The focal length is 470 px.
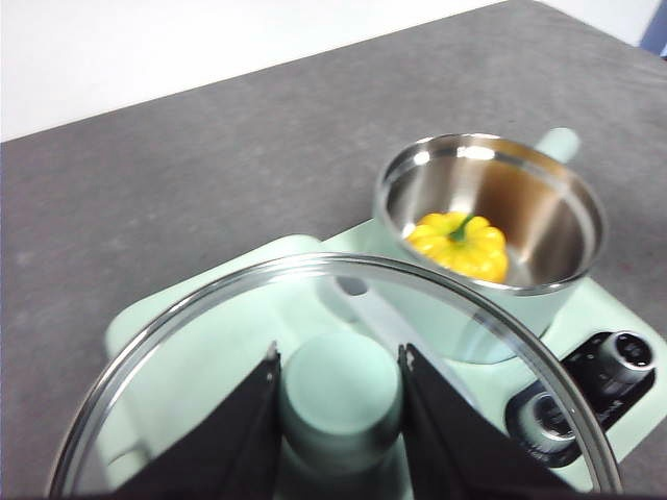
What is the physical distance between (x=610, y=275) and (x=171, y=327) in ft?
1.497

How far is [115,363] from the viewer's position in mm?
154

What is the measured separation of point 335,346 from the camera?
4.53 inches

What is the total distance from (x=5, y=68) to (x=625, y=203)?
0.711m

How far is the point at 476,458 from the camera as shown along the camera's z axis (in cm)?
7.4

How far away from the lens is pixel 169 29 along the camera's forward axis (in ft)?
1.938

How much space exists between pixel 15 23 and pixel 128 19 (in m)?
0.117

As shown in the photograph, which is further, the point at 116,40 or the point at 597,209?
the point at 116,40

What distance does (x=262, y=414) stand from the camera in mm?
94

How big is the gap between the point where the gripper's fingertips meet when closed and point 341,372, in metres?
0.013

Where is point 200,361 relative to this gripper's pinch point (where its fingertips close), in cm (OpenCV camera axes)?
(-5.2, 1.1, 4.8)

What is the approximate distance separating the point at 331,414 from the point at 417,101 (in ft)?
2.066

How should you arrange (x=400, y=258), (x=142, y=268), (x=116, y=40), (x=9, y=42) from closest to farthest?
1. (x=400, y=258)
2. (x=142, y=268)
3. (x=9, y=42)
4. (x=116, y=40)

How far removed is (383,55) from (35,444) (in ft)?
2.209

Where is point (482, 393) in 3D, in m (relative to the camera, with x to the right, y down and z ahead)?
(0.095, 0.096, 0.321)

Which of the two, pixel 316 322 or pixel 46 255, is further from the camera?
pixel 46 255

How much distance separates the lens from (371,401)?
0.346 feet

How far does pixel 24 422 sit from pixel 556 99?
0.736 m

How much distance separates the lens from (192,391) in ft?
0.545

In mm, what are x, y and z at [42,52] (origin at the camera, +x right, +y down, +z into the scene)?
(-330, -219, 524)

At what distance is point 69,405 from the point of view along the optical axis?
36.2 cm

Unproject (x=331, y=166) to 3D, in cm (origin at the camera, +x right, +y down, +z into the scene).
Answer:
(-1.1, -10.2, 56.8)

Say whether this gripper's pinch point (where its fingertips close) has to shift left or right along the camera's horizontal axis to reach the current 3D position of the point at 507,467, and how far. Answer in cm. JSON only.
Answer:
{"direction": "right", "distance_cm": 2.4}

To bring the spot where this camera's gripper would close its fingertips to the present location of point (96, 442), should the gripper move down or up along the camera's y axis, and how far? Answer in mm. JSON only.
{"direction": "down", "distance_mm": 28}

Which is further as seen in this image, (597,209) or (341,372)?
(597,209)

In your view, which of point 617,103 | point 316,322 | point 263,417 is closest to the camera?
point 263,417

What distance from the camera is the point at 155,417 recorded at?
157mm
